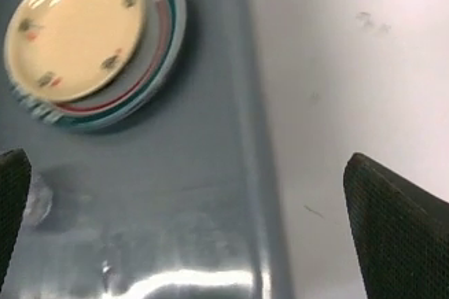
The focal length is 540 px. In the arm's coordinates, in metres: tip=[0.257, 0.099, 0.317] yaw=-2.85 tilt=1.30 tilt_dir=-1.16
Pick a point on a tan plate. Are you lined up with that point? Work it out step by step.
Tan plate: at (73, 36)
Going straight down, the gripper lands at: (350, 269)
Error right in the picture ≈ -0.246 m
Error up in the picture ≈ 0.230 m
Picture right, in the arm's axes = (cos(yaw), sin(yaw)) = (cos(-2.85), sin(-2.85)) = (-0.958, -0.287)
Picture up, in the arm's axes = (-sin(yaw), cos(yaw)) = (0.287, -0.958)
Move = error right × picture right + error up × picture up = -0.246 × (-0.958, -0.287) + 0.230 × (0.287, -0.958) = (0.302, -0.150) m
Target = tip + move = (0.257, 0.099) + (0.302, -0.150) = (0.559, -0.051) m
Length of the move = √(0.302² + (-0.150)²) = 0.337 m
Lined up (within 0.02 m)? 0.337 ≥ 0.02, so no
